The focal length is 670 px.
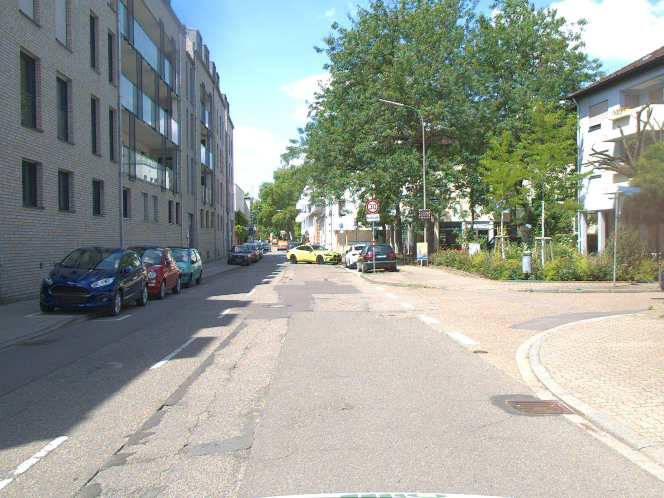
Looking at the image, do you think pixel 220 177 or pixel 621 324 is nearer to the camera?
pixel 621 324

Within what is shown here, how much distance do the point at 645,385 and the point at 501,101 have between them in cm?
3653

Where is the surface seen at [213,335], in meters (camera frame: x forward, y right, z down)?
(11.64, -2.05, 1.43)

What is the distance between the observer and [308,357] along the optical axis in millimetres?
9078

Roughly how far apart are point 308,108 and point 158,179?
38.9ft

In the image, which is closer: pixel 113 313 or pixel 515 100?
pixel 113 313

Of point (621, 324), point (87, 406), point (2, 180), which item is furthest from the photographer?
point (2, 180)

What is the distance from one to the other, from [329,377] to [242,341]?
3.46m

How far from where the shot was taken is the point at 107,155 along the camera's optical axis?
2610 cm

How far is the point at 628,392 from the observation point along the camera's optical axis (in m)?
6.72

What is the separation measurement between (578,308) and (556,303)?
1.23 meters

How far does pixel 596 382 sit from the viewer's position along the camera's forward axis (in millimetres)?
7141

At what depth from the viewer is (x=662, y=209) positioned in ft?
81.3

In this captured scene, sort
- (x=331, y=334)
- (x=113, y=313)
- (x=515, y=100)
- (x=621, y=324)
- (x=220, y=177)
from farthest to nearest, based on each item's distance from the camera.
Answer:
(x=220, y=177)
(x=515, y=100)
(x=113, y=313)
(x=621, y=324)
(x=331, y=334)

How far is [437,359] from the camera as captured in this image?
8.76 m

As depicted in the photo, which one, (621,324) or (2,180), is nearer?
(621,324)

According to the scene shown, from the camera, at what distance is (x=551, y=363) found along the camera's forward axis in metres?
8.25

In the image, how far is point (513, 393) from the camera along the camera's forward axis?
22.8 ft

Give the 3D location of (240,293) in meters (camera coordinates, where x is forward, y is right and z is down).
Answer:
(21.63, -2.93, 1.36)

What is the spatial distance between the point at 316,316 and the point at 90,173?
1349 cm

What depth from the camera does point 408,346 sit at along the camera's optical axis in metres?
9.99

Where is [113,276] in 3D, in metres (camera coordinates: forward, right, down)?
(15.46, -4.97, 0.59)

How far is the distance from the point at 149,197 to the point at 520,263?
18055 millimetres
